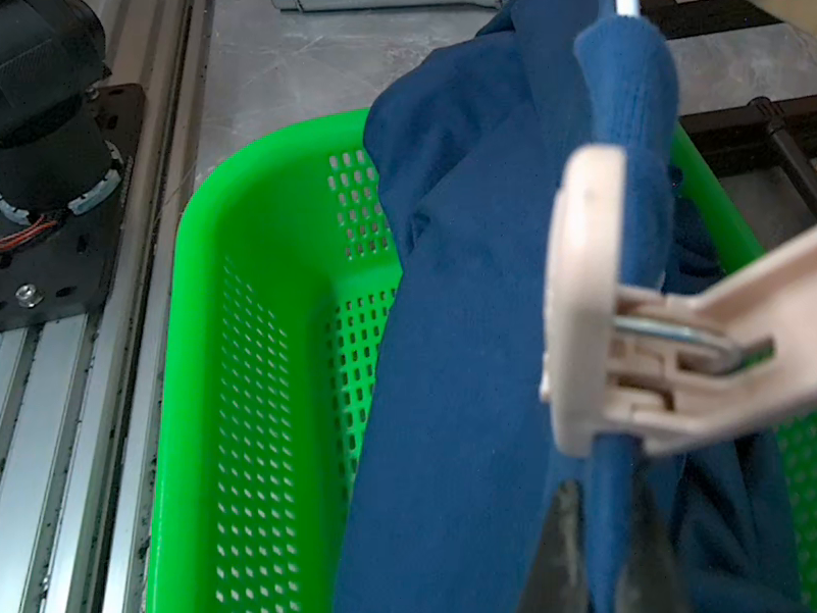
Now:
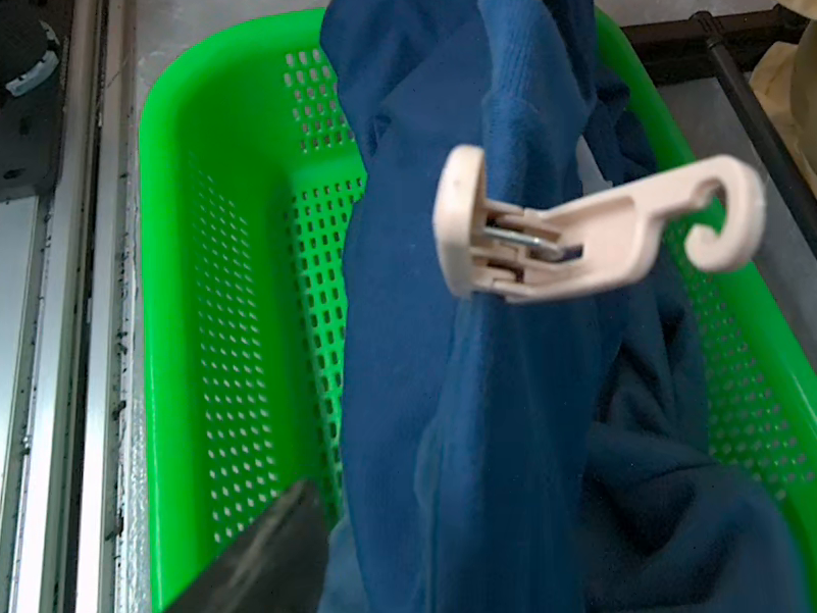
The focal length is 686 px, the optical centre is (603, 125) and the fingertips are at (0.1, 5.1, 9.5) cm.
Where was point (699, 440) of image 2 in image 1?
[788, 583]
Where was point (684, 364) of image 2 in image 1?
[764, 487]
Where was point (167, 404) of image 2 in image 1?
[173, 543]
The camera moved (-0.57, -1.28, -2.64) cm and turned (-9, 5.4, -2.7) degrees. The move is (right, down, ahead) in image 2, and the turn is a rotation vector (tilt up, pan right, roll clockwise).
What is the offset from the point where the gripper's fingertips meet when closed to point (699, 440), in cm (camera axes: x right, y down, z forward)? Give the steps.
In image 1: (788, 583)
Lens distortion: small
With the camera's turn undone = (788, 583) rotated by (9, -5.4, 2.7) degrees = (691, 440)
Parallax in x = 691 - 699 = -8 px, too small to triangulate
Estimated depth ~ 34.1 cm
Right of the camera ~ 4.8 cm
Down from the camera ~ 14.6 cm
Offset = (right, down, depth) - fingertips = (4.8, 14.6, 34.1) - (0.1, 5.1, 9.5) = (4.7, 9.5, 24.6) cm
Would the fingertips close on that exact spot? no
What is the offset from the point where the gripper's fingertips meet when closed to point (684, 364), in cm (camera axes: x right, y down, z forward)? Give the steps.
In image 1: (764, 487)
Lens distortion: small
With the camera's turn undone = (764, 487) rotated by (9, -5.4, 2.7) degrees = (675, 359)
Parallax in x = 675 - 684 = -9 px, too small to triangulate
Estimated depth ~ 34.6 cm
Right of the camera ~ 4.1 cm
Down from the camera ~ 11.2 cm
Offset = (right, down, depth) - fingertips = (4.1, 11.2, 34.6) - (0.1, 5.1, 9.5) = (4.0, 6.1, 25.1) cm
Would the fingertips close on that exact spot? no
